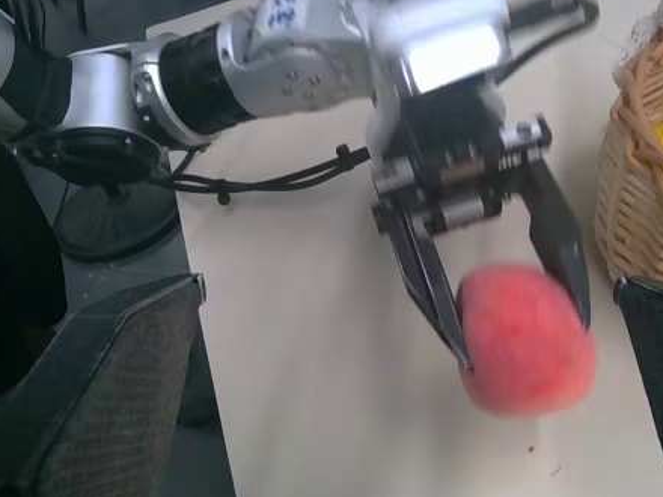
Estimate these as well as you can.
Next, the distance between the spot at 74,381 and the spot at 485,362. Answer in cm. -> 16
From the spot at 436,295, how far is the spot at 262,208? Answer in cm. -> 25
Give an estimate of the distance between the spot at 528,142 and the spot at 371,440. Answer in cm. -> 16
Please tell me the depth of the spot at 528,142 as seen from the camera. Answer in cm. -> 22
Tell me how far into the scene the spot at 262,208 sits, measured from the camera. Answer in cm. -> 44
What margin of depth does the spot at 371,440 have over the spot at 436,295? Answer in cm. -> 8
